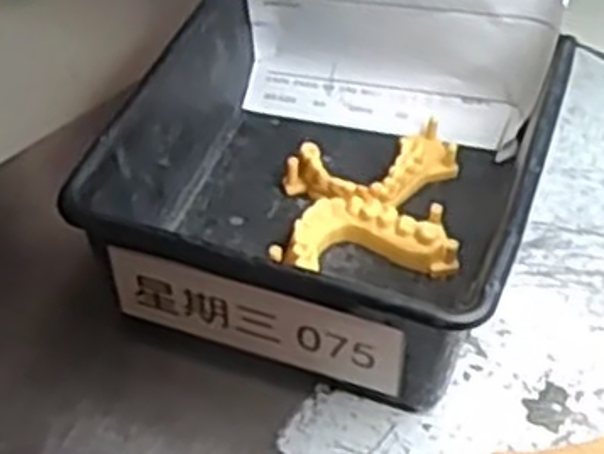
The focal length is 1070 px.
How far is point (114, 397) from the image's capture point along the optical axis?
0.41 m

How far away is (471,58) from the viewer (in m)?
0.49

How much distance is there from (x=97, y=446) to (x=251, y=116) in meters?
0.20

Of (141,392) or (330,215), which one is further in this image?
(330,215)

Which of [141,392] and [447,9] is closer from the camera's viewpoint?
[141,392]

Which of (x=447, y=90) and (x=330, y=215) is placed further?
(x=447, y=90)

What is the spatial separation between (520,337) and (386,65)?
0.15 meters

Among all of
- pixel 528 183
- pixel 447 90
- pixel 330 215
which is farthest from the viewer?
pixel 447 90

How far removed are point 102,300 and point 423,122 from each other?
17.8 centimetres

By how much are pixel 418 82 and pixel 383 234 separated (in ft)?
0.32

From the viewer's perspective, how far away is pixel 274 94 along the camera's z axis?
0.53 metres

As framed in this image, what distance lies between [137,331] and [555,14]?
220 mm

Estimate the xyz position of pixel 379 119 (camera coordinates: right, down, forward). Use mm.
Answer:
(37, -53, 522)

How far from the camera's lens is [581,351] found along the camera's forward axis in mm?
429

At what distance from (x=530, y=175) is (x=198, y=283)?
130 mm

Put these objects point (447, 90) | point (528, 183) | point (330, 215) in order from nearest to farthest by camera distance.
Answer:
1. point (528, 183)
2. point (330, 215)
3. point (447, 90)

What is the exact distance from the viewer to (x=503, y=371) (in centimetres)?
42.1

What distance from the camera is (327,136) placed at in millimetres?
509

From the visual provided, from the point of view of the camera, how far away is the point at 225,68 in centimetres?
50.4

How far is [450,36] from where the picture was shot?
491 mm

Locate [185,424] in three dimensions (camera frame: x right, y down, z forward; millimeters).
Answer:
(-44, 73, 403)

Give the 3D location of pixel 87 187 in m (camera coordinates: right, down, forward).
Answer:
(-0.082, -0.015, 0.402)

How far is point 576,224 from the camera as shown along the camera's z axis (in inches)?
18.89
